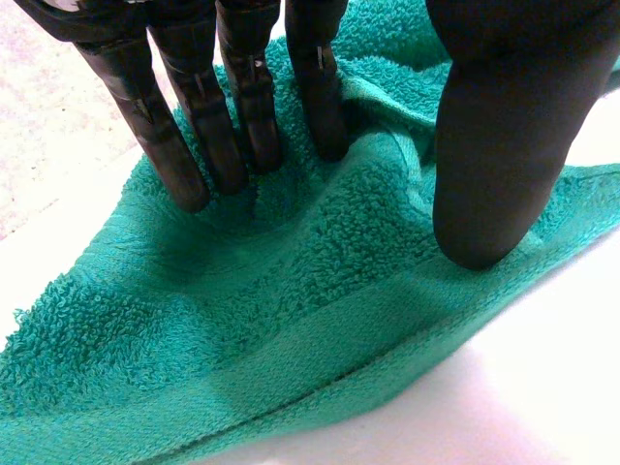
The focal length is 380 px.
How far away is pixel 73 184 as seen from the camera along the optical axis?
52.6cm

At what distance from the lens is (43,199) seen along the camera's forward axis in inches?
20.00

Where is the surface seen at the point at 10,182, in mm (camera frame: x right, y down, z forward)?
(-386, -68, 483)

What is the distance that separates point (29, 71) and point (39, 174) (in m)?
0.129

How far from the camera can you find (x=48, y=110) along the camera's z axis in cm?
49.2

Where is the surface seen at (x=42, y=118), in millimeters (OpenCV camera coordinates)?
(-350, -152, 490)

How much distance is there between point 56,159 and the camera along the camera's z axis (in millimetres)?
509

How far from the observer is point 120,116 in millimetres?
545

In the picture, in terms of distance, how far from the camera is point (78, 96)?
50.9 cm

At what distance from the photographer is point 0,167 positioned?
47.5cm

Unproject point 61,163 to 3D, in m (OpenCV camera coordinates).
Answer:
(-0.339, -0.099, 0.513)

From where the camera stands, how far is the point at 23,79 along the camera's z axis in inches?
18.54

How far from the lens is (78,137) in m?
0.518
